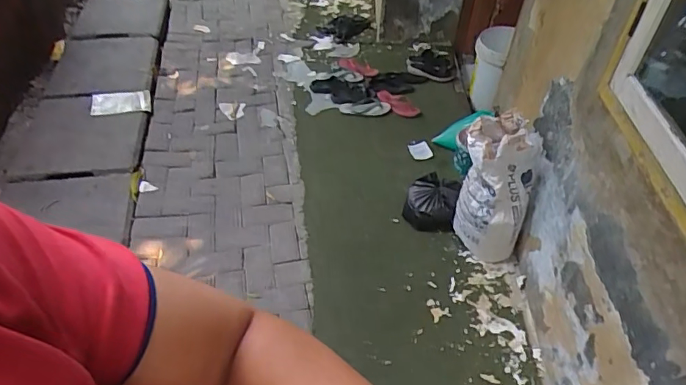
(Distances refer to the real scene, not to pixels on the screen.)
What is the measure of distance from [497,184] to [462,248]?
365 millimetres

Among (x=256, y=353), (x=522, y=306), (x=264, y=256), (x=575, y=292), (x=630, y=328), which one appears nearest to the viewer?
(x=256, y=353)

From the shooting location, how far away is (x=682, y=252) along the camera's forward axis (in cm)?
94.5

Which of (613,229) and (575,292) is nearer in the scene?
(613,229)

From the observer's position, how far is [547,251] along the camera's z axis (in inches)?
62.19

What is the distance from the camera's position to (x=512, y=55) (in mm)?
2116

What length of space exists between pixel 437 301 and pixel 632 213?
77.1 centimetres

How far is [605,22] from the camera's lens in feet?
4.282

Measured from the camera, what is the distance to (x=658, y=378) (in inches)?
39.13

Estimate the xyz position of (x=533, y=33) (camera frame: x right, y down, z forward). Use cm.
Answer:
(70.5, -59.0, 180.8)

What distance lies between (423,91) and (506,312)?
1.554m

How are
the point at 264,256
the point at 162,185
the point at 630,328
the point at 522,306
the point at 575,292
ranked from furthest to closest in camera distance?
1. the point at 162,185
2. the point at 264,256
3. the point at 522,306
4. the point at 575,292
5. the point at 630,328

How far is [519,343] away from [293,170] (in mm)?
1405

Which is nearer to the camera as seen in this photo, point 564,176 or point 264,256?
point 564,176

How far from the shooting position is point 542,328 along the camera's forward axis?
1.540 meters

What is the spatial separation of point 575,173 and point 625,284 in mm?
401

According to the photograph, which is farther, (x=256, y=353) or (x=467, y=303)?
(x=467, y=303)

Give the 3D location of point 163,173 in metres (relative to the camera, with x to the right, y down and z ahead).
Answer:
(-0.962, -0.100, 2.628)

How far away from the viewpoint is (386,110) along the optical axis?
2782 millimetres

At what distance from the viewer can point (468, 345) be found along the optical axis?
5.271 feet

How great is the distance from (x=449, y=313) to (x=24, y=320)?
1.591 metres

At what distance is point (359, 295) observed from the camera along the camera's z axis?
183.6cm

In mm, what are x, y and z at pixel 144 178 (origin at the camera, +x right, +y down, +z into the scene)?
(-1060, -77, 2611)
